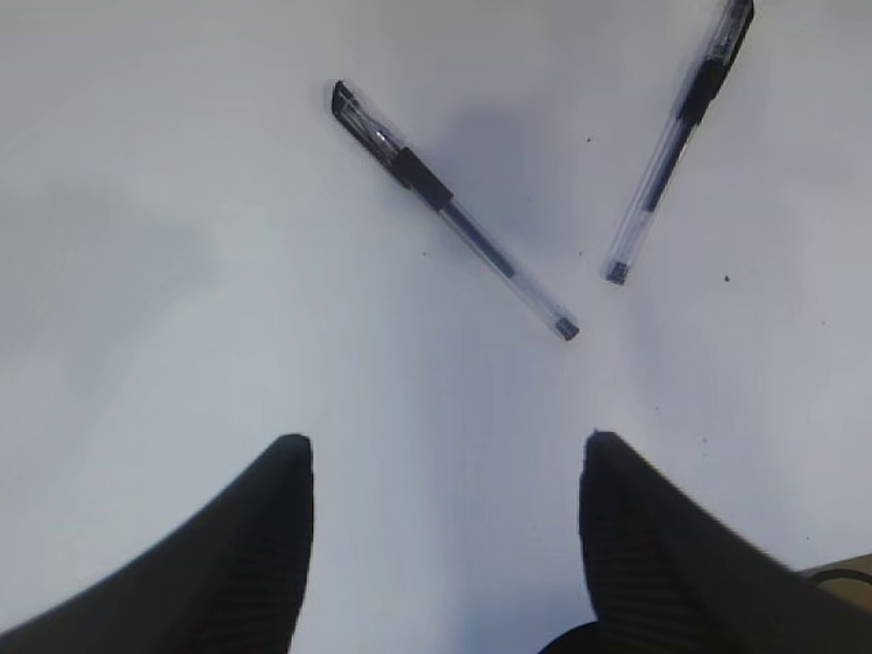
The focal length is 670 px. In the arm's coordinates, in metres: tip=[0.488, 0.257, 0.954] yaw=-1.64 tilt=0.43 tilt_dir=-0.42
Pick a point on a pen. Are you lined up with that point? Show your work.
Pen: at (383, 143)
Where the gripper would land: (380, 390)
Error right in the image ≈ 0.000 m
Error up in the image ≈ 0.108 m
Image right, in the arm's axes = (cos(yaw), sin(yaw)) = (cos(-1.64), sin(-1.64)) = (-0.069, -0.998)
Image up, in the arm's axes = (-sin(yaw), cos(yaw)) = (0.998, -0.069)
Move = error right · image right + error up · image up = 0.000 · (-0.069, -0.998) + 0.108 · (0.998, -0.069) = (0.108, -0.007) m
New position = tip + move = (0.488, 0.257) + (0.108, -0.007) = (0.596, 0.250) m
Length of the move = √(0.108² + (-0.007)²) = 0.108 m
Lined up (within 0.02 m)? 0.108 ≥ 0.02, so no
